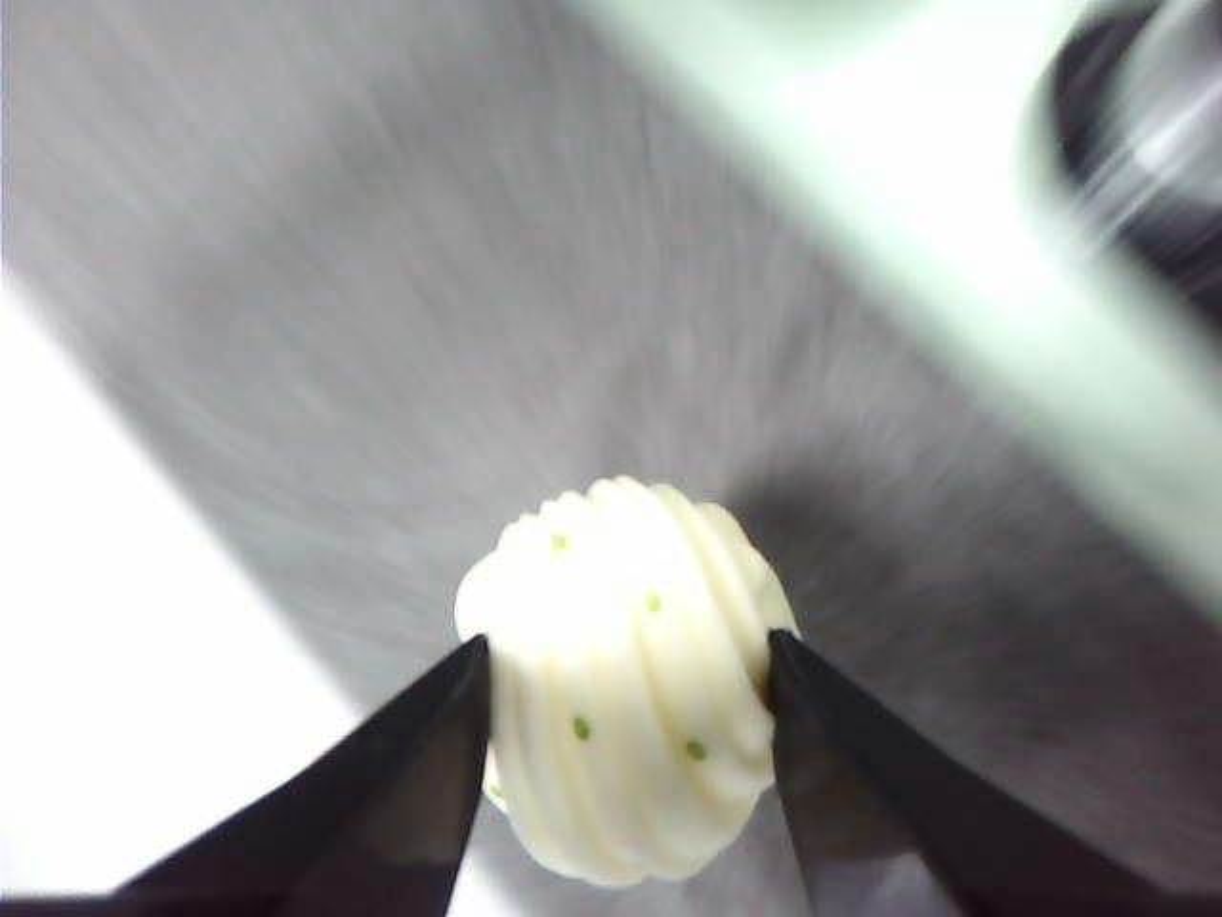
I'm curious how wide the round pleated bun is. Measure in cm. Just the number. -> 3.7
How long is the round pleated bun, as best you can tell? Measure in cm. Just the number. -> 5.6
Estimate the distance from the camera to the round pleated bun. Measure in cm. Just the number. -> 11.0
